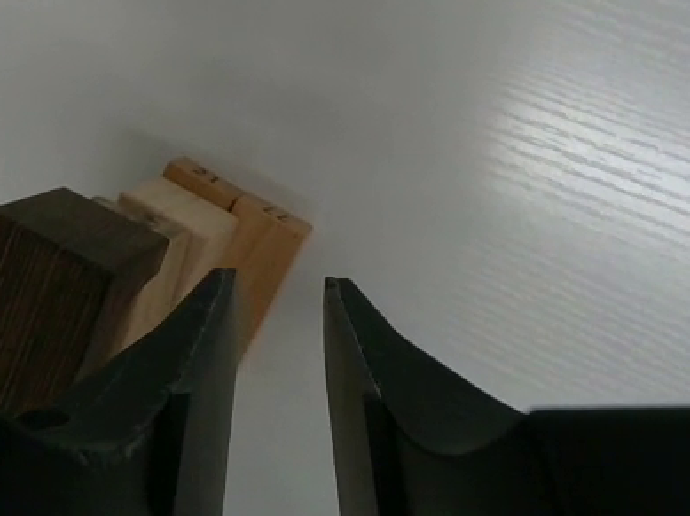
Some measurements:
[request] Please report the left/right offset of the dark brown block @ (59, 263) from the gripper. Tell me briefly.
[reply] Roughly 4.1 centimetres to the left for the dark brown block @ (59, 263).
